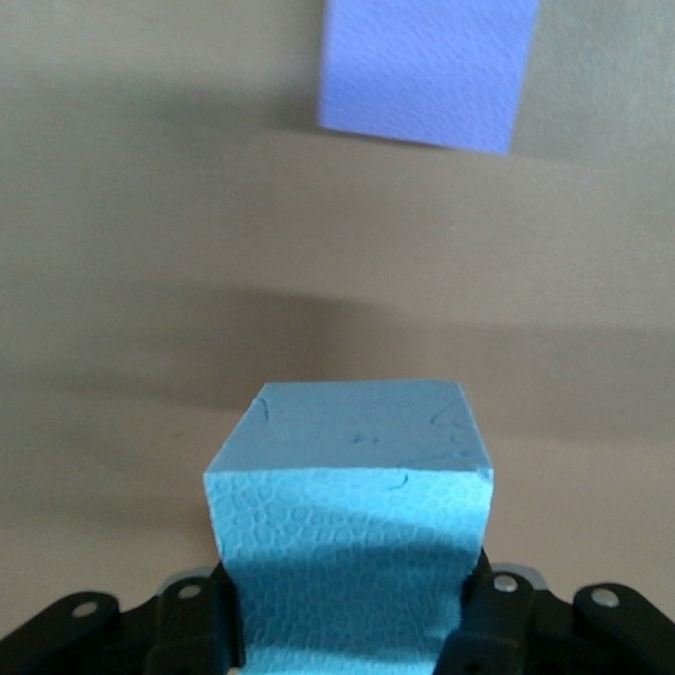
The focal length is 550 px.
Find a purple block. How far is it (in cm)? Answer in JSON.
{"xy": [426, 69], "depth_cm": 15.6}
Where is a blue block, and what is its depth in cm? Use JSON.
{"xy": [349, 543], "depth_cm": 11.5}
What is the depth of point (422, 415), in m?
0.14
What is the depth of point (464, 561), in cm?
12.1
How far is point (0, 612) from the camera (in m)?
0.35
